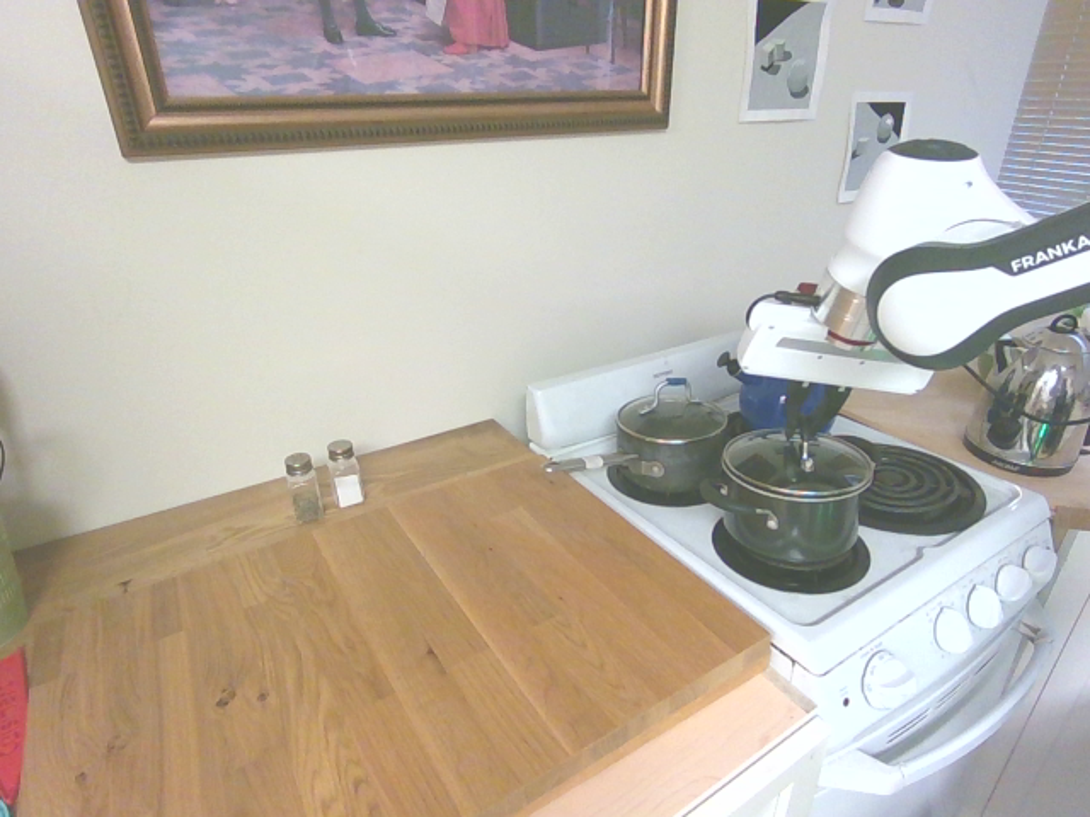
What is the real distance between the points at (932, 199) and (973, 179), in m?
0.031
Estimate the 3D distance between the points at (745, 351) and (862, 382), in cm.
13.0
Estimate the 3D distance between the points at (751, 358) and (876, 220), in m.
0.180
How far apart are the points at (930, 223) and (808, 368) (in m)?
0.188
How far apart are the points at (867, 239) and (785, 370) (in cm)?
16.3
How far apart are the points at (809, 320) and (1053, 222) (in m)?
0.250
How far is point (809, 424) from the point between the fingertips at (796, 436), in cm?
3.3
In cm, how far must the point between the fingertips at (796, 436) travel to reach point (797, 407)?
5.7
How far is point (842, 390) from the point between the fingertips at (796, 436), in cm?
8.8
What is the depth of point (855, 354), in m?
0.699
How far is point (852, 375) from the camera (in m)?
0.713
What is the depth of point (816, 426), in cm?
77.3
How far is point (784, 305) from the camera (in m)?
0.684
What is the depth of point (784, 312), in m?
0.687
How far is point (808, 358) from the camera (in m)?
0.705
